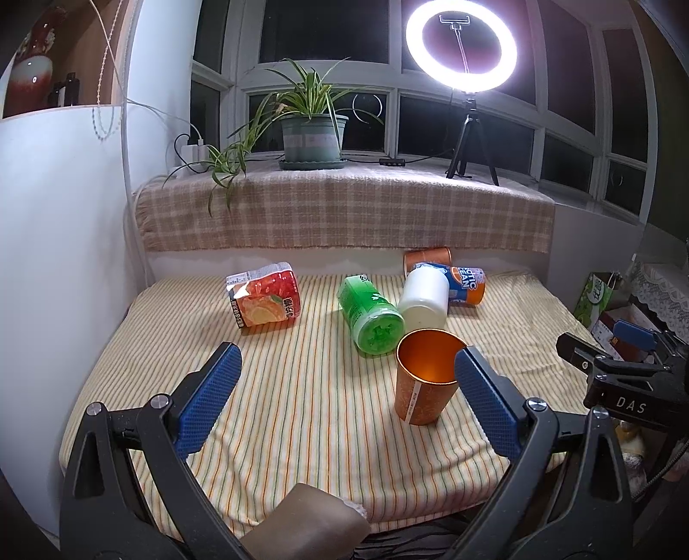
Of the orange-red pouch near column 267, row 302 and the spot at pixel column 445, row 123, the shallower in depth is the orange-red pouch near column 267, row 302.
The camera sees the spot at pixel column 423, row 297 at a depth of 34.4 cm.
Of the pair the spot at pixel column 282, row 457 and the spot at pixel column 516, row 346, the one farther out is the spot at pixel column 516, row 346.
Seen from the camera, the spot at pixel column 430, row 177 lies at a depth of 48.8 cm.
Looking at the spot at pixel column 292, row 101 and the spot at pixel column 296, row 447, the camera sits closer to the spot at pixel column 296, row 447.
As the crow flies, the spot at pixel column 282, row 457 to the orange-red pouch near column 267, row 302 is 20.4 cm.
